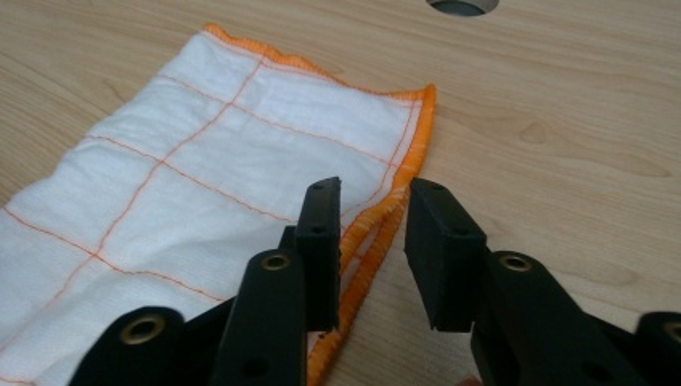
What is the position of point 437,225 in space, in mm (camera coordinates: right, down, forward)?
(21, 7, 76)

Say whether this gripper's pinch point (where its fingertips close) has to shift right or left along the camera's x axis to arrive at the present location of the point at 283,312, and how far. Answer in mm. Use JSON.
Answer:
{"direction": "left", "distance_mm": 18}

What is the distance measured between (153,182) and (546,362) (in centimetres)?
14.6

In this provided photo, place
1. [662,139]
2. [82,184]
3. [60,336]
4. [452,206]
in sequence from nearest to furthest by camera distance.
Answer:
[452,206], [60,336], [82,184], [662,139]

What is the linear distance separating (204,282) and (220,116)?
0.257 feet

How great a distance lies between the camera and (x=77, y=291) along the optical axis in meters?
0.130

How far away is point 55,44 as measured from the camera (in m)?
0.220

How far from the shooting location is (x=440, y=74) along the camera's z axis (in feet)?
0.639

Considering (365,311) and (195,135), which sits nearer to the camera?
(365,311)

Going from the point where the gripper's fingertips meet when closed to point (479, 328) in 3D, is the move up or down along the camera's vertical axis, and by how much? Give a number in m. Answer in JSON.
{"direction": "down", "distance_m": 0.022}

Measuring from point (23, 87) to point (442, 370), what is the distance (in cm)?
25.9

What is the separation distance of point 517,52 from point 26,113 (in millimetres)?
277

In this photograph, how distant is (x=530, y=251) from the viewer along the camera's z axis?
13.8 centimetres

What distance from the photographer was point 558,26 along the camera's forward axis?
8.52 inches

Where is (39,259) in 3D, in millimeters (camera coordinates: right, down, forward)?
(-118, 26, 136)

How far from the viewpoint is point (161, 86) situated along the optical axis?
6.58 inches

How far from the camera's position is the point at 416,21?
0.731ft

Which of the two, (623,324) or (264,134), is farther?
(264,134)

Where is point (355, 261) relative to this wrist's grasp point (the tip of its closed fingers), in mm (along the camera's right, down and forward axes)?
(-3, 20, 22)

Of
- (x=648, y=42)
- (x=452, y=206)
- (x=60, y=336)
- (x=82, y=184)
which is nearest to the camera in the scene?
(x=452, y=206)

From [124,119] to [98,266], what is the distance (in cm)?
6.4

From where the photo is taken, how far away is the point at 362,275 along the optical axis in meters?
0.131

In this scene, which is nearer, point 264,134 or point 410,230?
point 410,230

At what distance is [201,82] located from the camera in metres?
0.172

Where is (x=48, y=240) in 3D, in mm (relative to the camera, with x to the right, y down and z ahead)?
(-115, 19, 137)

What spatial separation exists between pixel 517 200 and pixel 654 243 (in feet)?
0.174

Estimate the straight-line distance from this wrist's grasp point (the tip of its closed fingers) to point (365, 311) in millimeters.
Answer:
40
